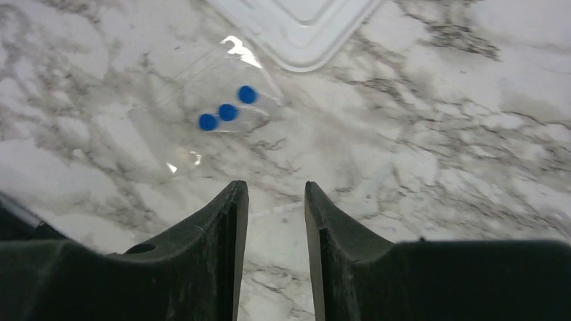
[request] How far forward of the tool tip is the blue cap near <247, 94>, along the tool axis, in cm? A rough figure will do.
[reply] 15
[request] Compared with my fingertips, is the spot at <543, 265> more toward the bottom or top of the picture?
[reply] bottom
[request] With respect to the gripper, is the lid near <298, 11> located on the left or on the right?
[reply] right
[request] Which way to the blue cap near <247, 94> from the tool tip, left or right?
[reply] left
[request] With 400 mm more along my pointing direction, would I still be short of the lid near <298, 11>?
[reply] no
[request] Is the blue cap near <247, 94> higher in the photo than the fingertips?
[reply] yes
